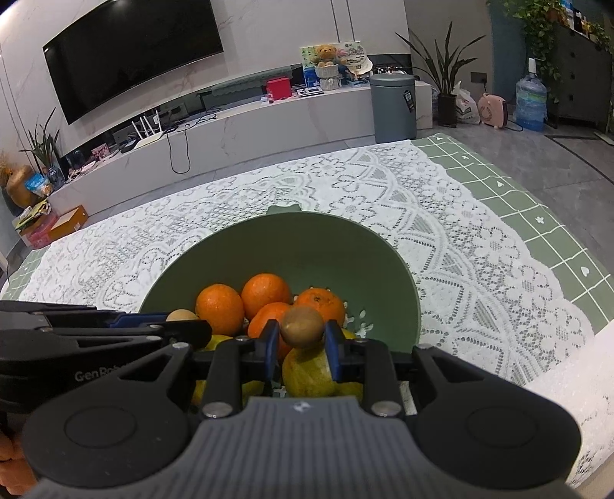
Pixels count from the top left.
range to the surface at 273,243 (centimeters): 25.6
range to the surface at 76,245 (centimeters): 49.0
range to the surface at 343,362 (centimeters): 9.4
